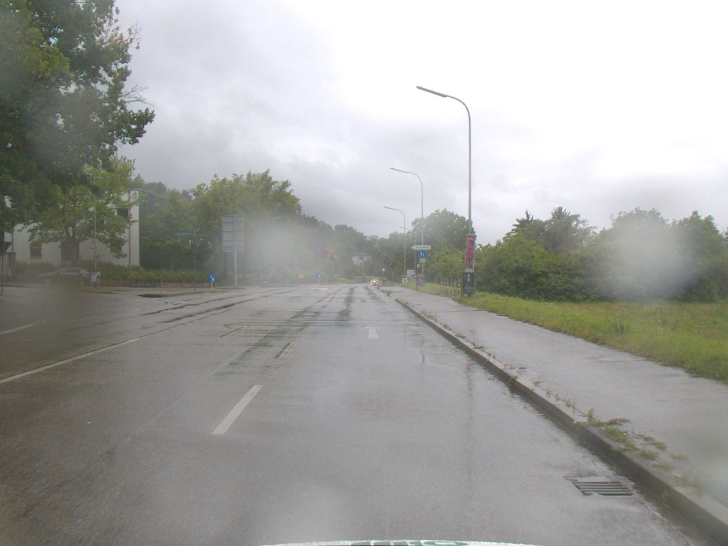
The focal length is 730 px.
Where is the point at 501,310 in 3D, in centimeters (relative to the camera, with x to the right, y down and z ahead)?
(437, 115, 2340)

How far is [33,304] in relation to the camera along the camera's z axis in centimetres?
3317

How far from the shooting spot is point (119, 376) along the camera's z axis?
1050cm

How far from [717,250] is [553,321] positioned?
71.1m

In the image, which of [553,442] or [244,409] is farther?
[244,409]

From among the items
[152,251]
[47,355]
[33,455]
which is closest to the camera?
[33,455]

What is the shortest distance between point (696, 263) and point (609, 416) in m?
78.8

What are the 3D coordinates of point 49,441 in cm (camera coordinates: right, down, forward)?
(-288, 147, 677)

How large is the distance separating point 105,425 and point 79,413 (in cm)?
80

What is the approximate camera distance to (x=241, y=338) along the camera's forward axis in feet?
53.4

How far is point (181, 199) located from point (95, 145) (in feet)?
163

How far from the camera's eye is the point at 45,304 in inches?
1304

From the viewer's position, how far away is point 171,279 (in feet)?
246

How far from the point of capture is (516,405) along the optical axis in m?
8.53

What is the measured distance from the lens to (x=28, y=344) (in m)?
15.0

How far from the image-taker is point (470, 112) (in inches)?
1260

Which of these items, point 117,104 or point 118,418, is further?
point 117,104

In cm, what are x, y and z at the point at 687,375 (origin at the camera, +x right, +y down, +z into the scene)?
(415, 126, 939)

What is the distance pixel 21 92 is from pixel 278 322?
12.9 meters

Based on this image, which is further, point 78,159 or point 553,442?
point 78,159

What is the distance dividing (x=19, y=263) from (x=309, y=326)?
64.8 metres

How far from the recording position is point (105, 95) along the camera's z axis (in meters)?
29.2

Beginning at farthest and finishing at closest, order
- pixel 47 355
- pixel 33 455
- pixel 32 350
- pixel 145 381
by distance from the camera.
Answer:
1. pixel 32 350
2. pixel 47 355
3. pixel 145 381
4. pixel 33 455
